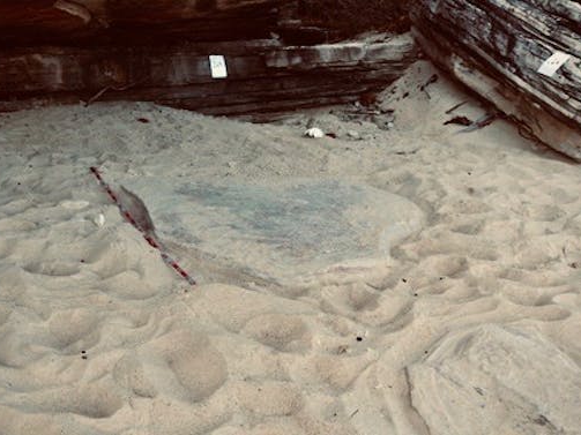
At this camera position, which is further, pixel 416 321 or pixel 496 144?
pixel 496 144

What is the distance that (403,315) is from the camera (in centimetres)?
259

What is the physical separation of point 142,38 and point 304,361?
4.03 metres

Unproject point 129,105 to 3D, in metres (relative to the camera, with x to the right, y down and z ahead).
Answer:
(-1.59, -1.11, 5.37)

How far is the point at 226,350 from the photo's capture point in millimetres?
2232

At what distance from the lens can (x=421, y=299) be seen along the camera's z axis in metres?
2.70

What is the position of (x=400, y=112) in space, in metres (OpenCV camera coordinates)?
(1.22, -1.17, 6.14)

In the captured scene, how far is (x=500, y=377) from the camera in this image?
7.18 ft

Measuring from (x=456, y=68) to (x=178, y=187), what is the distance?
11.4 ft

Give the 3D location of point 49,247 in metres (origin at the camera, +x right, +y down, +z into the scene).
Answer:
(-1.29, 0.16, 2.89)

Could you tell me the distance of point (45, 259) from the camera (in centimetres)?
280

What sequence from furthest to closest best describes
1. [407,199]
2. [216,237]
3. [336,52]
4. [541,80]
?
[336,52], [541,80], [407,199], [216,237]

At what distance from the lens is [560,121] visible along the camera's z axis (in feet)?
15.3

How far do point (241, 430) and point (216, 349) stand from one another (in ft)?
1.40

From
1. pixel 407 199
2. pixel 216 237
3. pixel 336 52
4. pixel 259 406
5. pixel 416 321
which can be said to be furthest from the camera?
pixel 336 52

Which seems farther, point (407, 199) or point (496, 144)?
point (496, 144)

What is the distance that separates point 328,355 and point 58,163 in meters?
2.81

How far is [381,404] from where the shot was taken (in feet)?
6.79

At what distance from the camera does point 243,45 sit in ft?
18.3

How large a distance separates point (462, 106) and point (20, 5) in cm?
422

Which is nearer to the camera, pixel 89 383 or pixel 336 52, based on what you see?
pixel 89 383

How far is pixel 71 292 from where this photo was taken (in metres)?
2.54

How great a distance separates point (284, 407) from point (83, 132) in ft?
11.7
